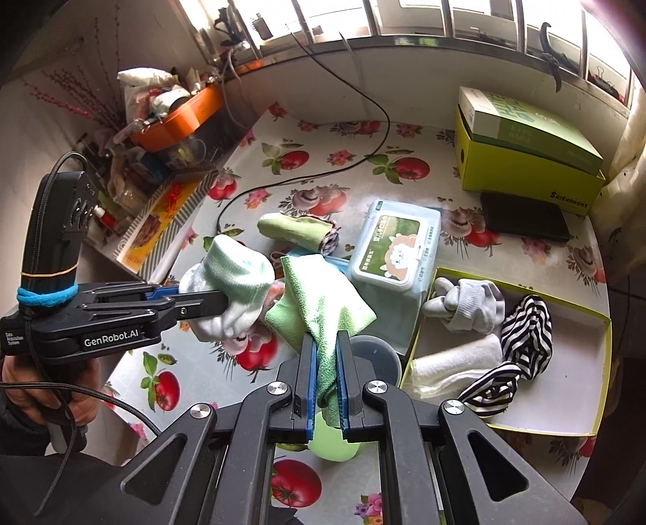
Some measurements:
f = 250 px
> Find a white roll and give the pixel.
456,360
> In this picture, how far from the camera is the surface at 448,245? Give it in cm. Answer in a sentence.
It's 30.6 cm away.
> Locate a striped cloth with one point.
521,343
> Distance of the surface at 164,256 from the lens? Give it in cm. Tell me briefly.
Roughly 47.9 cm from the viewpoint.
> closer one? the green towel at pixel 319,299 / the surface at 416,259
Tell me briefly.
Should be the green towel at pixel 319,299.
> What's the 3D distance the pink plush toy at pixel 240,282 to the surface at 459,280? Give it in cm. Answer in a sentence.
I don't see the pink plush toy anywhere in the frame.
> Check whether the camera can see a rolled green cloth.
yes
